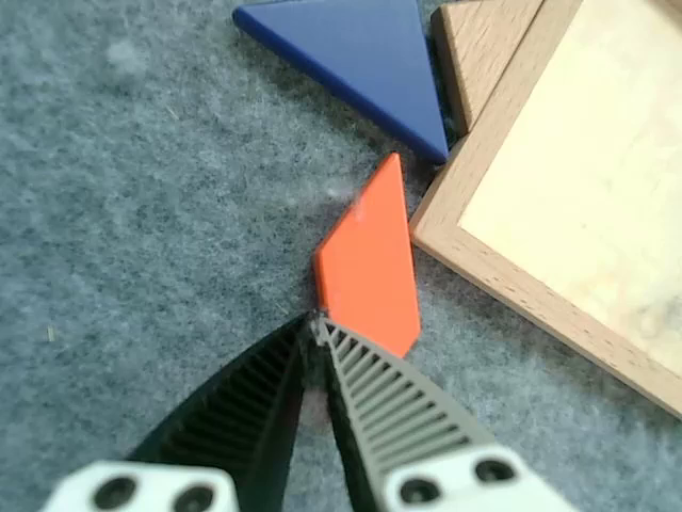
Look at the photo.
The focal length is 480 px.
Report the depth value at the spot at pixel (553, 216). Approximately 13.7 cm
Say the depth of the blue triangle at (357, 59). Approximately 11.9 cm
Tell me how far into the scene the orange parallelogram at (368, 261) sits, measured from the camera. Approximately 12.1 cm
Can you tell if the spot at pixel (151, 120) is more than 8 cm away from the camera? Yes
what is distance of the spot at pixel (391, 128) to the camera Approximately 12.4 cm
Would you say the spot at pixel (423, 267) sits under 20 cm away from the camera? Yes
